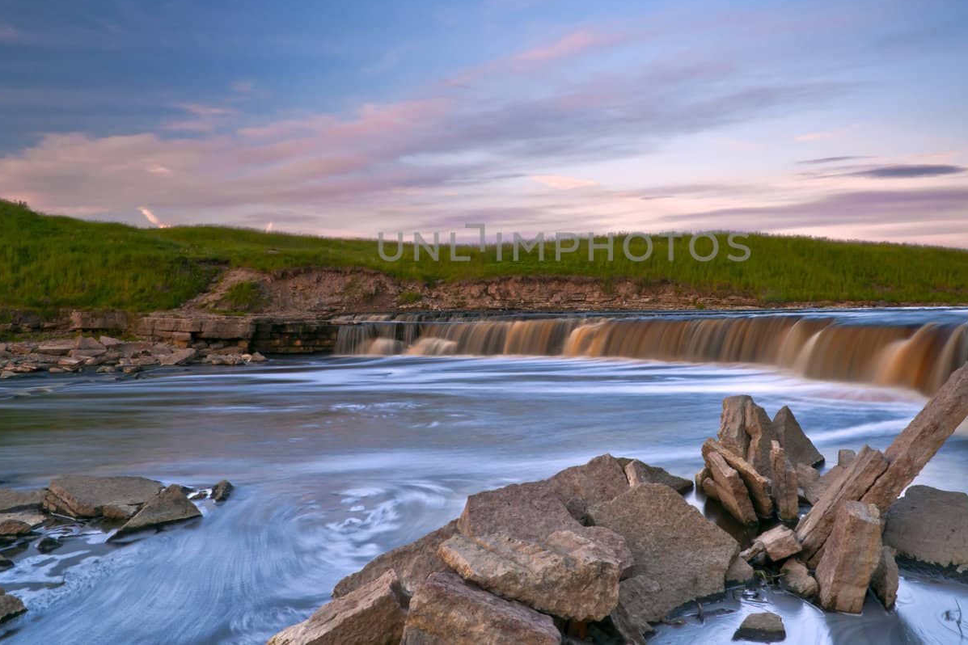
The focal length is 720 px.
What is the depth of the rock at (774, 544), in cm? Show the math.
Edge pixels: (741, 556), (794, 532)
Actual span: about 28.7 cm
Span in the image = sqrt((794 - 741)^2 + (556 - 532)^2) = 58 px
Distance from the camera = focal length * actual span / span in the image = 720 * 28.7 / 58 = 356.3 cm
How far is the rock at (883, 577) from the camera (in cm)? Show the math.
Edge pixels: (889, 547), (882, 605)
Actual span: about 26.5 cm
Span in the image = sqrt((889 - 882)^2 + (605 - 547)^2) = 58 px
Distance from the camera = focal length * actual span / span in the image = 720 * 26.5 / 58 = 329.0 cm
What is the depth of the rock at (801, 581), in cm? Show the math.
Edge pixels: (780, 568), (818, 590)
Actual span: about 20.5 cm
Span in the image = sqrt((818 - 780)^2 + (590 - 568)^2) = 44 px
Distance from the camera = focal length * actual span / span in the image = 720 * 20.5 / 44 = 335.5 cm
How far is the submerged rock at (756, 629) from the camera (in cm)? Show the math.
Edge pixels: (734, 634), (786, 633)
Actual span: about 21.3 cm
Span in the image = sqrt((786 - 734)^2 + (634 - 633)^2) = 52 px
Distance from the camera = focal length * actual span / span in the image = 720 * 21.3 / 52 = 294.9 cm
